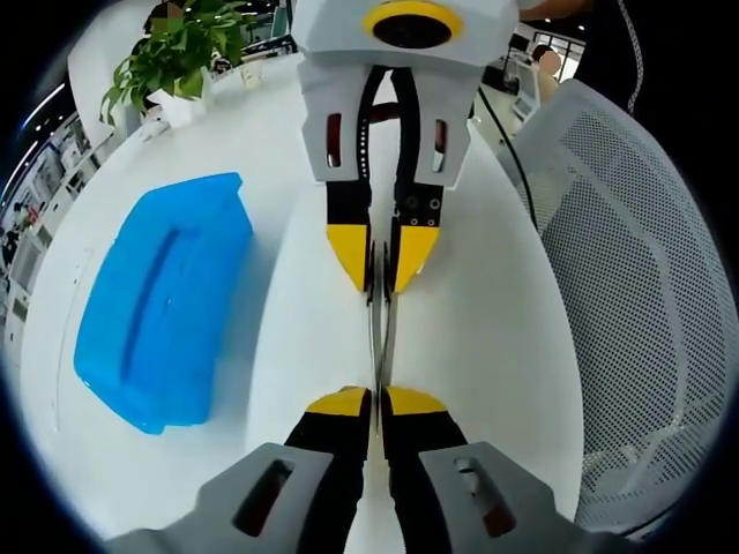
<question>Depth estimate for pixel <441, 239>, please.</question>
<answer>17.8 cm</answer>
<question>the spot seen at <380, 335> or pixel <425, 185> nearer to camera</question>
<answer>Pixel <425, 185></answer>
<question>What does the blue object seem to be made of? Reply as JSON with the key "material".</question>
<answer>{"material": "plastic"}</answer>
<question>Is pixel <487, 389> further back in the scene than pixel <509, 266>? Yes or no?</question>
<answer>No</answer>
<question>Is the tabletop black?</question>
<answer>No, it's white.</answer>
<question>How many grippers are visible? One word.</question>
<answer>Two</answer>
